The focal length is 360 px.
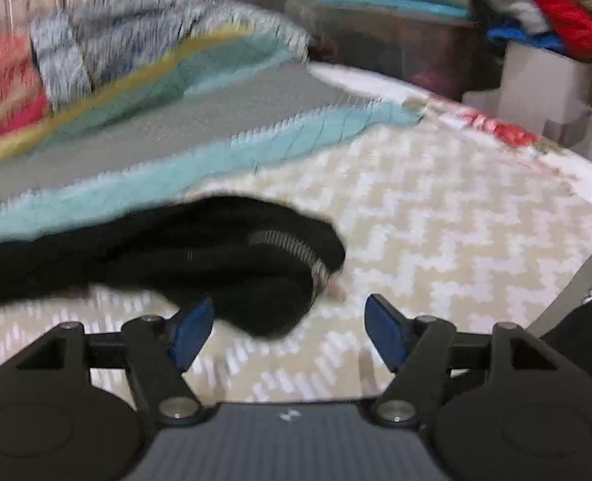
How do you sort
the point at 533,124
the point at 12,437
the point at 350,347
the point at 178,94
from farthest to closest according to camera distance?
the point at 178,94 → the point at 533,124 → the point at 350,347 → the point at 12,437

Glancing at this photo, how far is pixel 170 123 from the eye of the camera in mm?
493

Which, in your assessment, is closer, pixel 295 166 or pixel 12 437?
pixel 12 437

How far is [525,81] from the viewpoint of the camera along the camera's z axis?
425mm

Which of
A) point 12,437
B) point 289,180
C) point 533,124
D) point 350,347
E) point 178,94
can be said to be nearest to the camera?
point 12,437

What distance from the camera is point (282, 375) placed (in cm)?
19.8

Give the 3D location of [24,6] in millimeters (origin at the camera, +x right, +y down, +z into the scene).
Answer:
(-831, -694, 713)

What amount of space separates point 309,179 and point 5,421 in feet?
1.129

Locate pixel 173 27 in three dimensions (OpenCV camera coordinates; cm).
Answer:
(-22.6, -38.9, 57.1)

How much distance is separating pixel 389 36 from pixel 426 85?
110 mm

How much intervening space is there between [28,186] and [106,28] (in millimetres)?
362

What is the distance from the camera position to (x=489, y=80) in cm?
48.3

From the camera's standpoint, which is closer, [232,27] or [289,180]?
[289,180]

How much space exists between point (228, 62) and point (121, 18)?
25.4 cm

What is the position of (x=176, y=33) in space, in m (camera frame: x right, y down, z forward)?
(-0.218, -0.373, 0.567)

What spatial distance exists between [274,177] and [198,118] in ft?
0.677

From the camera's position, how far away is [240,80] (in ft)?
1.900

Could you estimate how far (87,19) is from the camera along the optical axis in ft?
1.696

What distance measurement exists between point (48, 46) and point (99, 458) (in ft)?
2.225

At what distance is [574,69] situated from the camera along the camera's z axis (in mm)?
355

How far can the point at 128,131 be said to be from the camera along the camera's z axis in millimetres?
477

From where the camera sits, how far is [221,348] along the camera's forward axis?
0.683ft

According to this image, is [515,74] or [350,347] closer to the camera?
[350,347]
